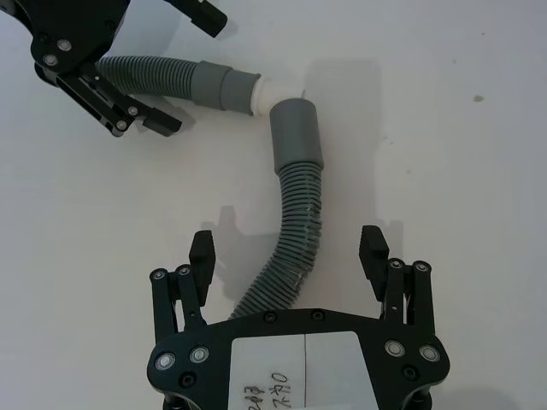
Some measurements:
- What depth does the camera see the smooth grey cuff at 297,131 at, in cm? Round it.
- 15 centimeters
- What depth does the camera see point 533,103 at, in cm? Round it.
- 16 centimeters
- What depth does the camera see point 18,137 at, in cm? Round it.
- 21 centimeters
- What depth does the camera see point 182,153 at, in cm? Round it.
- 19 centimeters
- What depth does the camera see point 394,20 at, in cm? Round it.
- 19 centimeters
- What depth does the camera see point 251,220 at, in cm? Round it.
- 17 centimeters
